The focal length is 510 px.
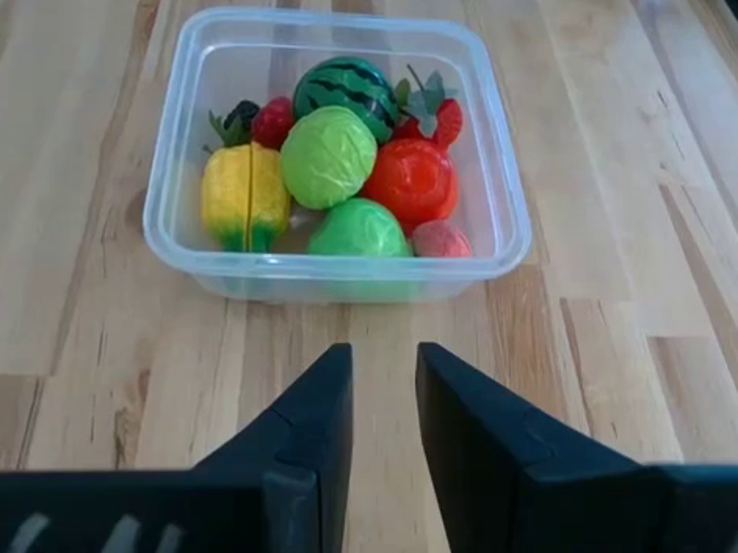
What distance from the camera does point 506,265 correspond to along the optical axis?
22.3 centimetres

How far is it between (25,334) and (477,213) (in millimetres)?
236

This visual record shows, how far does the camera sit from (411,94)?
0.965ft

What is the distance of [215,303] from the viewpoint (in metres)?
0.27

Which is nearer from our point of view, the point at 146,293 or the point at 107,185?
the point at 146,293

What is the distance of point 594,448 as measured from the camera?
0.06 meters

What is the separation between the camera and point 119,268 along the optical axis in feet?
0.89

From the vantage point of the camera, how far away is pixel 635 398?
28.0 cm

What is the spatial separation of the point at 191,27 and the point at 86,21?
0.15m

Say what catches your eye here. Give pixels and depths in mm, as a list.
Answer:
- dark-striped green ball (345, 80): 277 mm
- pale-green ball (329, 154): 243 mm

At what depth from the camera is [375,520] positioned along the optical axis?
0.23m

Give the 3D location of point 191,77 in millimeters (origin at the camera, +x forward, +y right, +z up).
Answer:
(272, -96, 108)

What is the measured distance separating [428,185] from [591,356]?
131mm

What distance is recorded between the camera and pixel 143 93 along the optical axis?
33.9 cm

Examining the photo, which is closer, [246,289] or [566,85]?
[246,289]

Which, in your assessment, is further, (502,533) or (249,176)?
(249,176)

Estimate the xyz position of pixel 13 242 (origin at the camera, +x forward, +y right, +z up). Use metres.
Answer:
(0.270, -0.197, 0.019)

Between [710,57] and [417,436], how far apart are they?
43.0 cm
